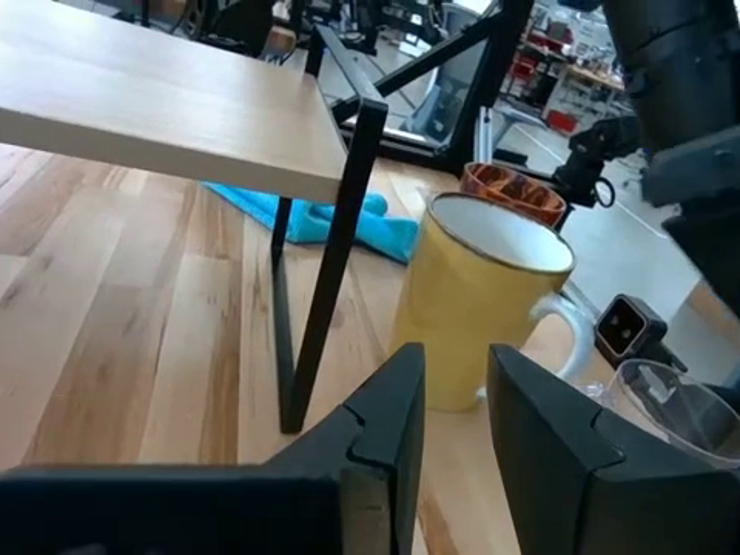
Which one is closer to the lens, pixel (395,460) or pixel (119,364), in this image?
Weighing pixel (395,460) against pixel (119,364) for camera distance, the nearer is pixel (395,460).
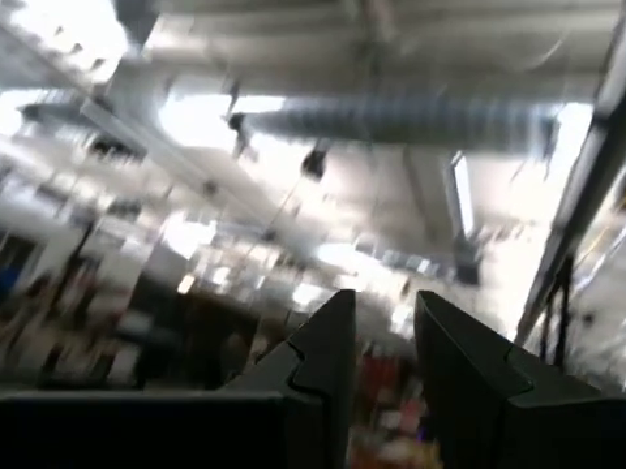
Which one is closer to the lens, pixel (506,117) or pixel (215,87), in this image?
Weighing pixel (506,117) against pixel (215,87) for camera distance, the nearer is pixel (506,117).
